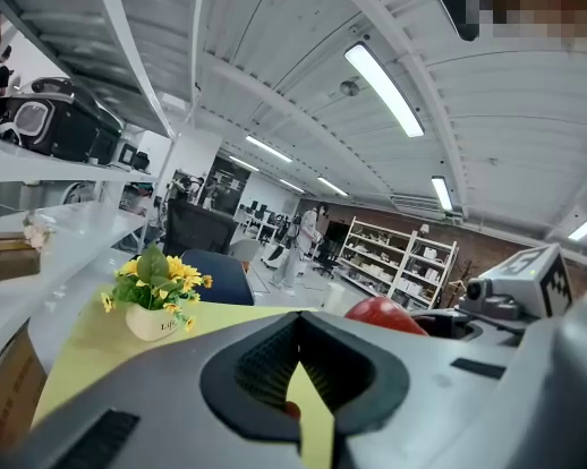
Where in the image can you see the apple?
(386, 314)

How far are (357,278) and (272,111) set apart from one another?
4547mm

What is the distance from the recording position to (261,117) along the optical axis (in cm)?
302.8

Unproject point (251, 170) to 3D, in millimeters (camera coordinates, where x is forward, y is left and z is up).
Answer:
(4629, 1214, 1830)

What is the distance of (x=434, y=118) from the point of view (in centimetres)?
126.5

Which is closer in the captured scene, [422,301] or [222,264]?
[222,264]

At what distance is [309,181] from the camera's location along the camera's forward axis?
5.039 meters

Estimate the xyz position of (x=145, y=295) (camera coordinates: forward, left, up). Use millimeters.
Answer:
(267, 291, -122)

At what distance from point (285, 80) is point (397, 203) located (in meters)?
3.701

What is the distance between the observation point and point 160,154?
12.758 ft

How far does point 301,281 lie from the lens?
3549mm

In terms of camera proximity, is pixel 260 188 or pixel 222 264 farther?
pixel 260 188

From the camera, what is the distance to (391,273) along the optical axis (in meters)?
3.906

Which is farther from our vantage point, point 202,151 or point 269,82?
point 202,151

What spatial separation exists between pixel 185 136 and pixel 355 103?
180.78 inches

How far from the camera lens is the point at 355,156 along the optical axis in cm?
321.0

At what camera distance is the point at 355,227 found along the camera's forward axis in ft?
16.980

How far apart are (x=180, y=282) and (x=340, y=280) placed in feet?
15.791
